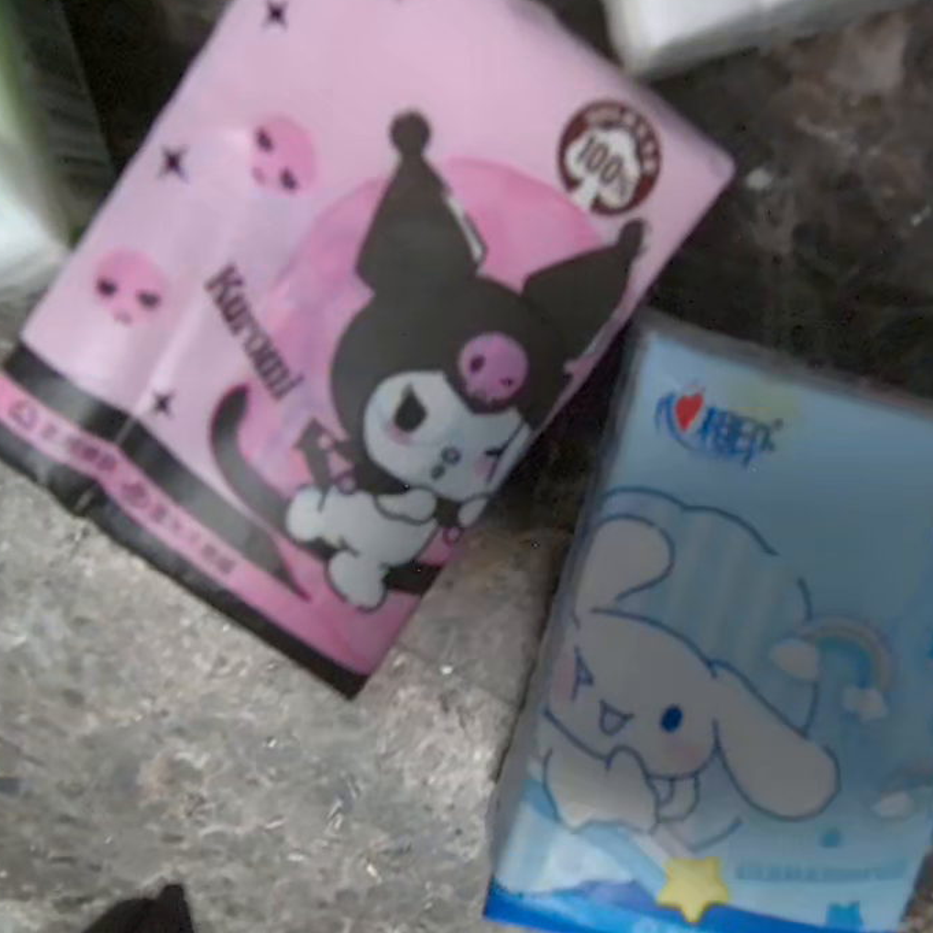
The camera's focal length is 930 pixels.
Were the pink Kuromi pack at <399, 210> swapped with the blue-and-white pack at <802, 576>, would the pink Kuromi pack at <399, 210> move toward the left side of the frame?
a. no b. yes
a. no
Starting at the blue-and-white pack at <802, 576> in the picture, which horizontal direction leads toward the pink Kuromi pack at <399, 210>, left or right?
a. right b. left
b. left
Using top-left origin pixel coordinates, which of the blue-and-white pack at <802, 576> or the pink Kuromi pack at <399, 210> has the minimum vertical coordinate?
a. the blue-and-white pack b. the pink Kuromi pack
b. the pink Kuromi pack
